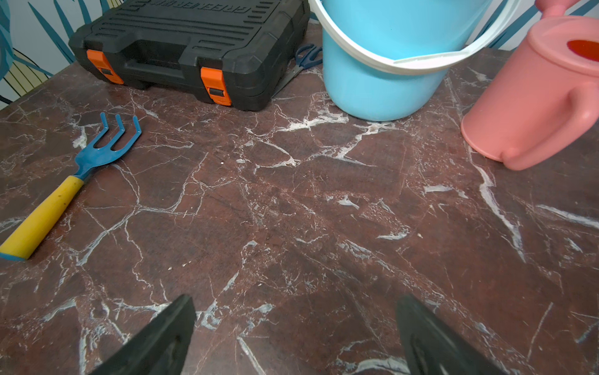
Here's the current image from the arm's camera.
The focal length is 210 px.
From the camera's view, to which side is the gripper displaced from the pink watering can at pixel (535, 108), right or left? left
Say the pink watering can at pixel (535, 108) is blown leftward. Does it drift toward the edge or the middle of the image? the middle
